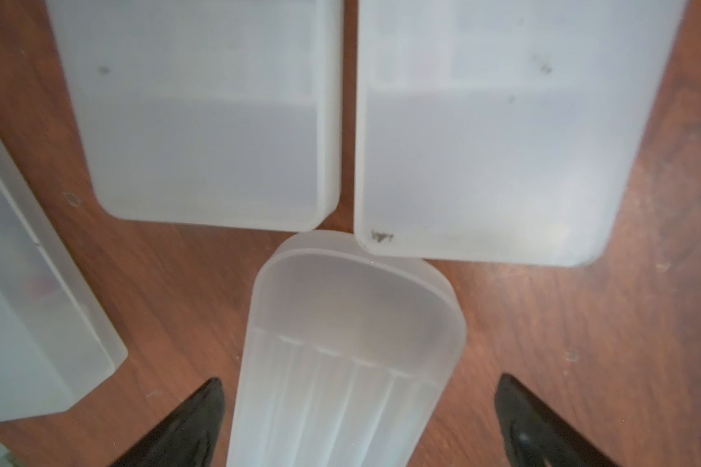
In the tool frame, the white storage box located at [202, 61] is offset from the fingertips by 4cm left, 9cm up and 2cm forward.
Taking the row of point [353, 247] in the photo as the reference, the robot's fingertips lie below it.
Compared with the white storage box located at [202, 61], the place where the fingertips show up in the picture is lower.
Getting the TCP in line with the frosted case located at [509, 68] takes 4cm right and 9cm up.
